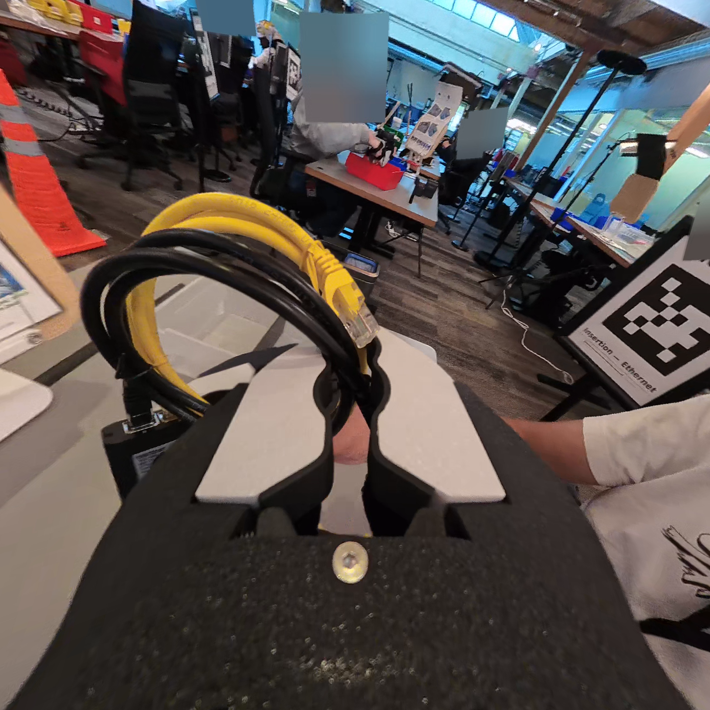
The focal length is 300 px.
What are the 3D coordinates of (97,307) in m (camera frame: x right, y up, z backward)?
(-0.099, 0.018, -0.115)

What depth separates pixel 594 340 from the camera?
2.166ft

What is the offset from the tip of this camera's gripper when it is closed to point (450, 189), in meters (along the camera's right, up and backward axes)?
(1.208, 2.087, -3.631)

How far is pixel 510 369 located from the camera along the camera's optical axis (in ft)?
6.98

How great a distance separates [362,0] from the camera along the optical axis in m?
4.97

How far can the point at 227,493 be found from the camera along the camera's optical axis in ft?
0.21

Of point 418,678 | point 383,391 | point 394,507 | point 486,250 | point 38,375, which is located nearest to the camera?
point 418,678

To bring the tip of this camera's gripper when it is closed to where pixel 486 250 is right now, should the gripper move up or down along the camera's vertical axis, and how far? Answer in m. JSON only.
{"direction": "up", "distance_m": 1.456}

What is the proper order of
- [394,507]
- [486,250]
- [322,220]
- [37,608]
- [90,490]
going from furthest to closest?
[486,250]
[322,220]
[90,490]
[37,608]
[394,507]

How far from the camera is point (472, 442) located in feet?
0.24

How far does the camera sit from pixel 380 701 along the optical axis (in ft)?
0.12

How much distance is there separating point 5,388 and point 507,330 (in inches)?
111.35

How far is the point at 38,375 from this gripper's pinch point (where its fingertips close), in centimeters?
51.1

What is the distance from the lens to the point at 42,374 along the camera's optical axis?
0.41 meters

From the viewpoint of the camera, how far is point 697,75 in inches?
150.56

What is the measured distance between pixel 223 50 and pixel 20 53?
2668 millimetres

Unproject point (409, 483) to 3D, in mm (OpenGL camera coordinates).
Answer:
(12, -28, -66)

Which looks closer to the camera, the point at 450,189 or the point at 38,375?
the point at 38,375

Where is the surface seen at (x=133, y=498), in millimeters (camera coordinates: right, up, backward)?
(-46, -30, -62)

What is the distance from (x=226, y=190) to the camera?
2797mm

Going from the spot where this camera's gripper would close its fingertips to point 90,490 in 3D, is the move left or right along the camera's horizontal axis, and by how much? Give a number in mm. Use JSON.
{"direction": "left", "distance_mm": 299}

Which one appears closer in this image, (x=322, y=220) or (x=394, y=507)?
(x=394, y=507)

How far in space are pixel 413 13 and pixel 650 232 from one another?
526.9 cm

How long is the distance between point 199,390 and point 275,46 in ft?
13.32

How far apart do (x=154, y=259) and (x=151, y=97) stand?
295.0 centimetres

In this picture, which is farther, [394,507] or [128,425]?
[128,425]

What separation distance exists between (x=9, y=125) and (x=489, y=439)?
2111mm
